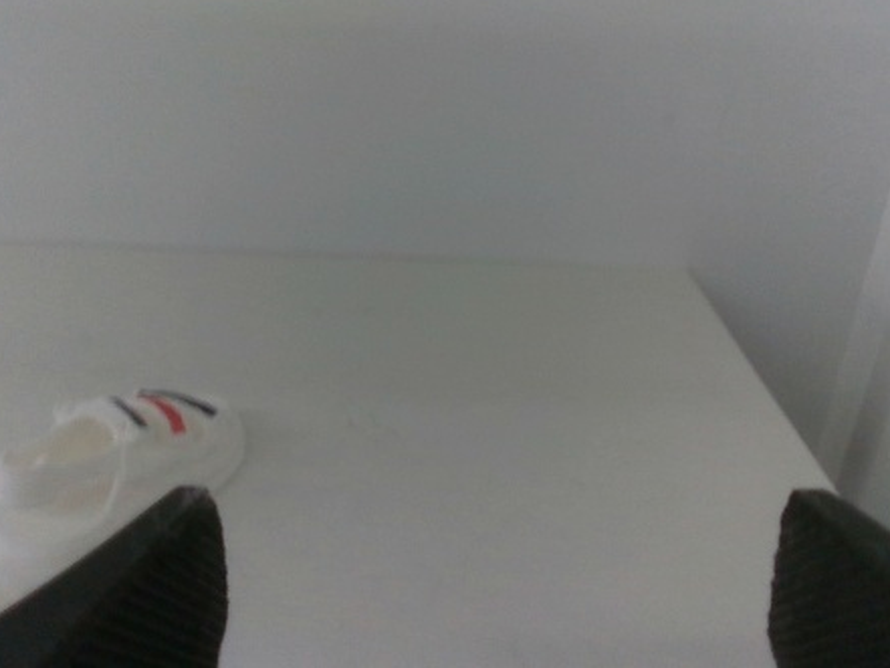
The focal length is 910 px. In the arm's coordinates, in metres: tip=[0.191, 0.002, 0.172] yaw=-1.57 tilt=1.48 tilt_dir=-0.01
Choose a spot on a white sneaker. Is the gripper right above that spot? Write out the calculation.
White sneaker: at (103, 479)
Where the gripper would land: below the picture
Gap right in the picture ≈ -0.140 m
Gap up in the picture ≈ 0.217 m
Picture right, in the arm's axes = (cos(yaw), sin(yaw)) = (cos(-1.57), sin(-1.57)) = (0.001, -1.000)
Picture up, in the arm's axes = (-sin(yaw), cos(yaw)) = (1.000, 0.001)
Move = gap right * picture right + gap up * picture up = -0.140 * (0.001, -1.000) + 0.217 * (1.000, 0.001) = (0.217, 0.140) m
Goal = tip + move = (0.191, 0.002) + (0.217, 0.140) = (0.408, 0.142) m
Length of the move = sqrt(0.217^2 + 0.140^2) = 0.258 m
Lined up (within 0.02 m)? 0.258 >= 0.02, so no
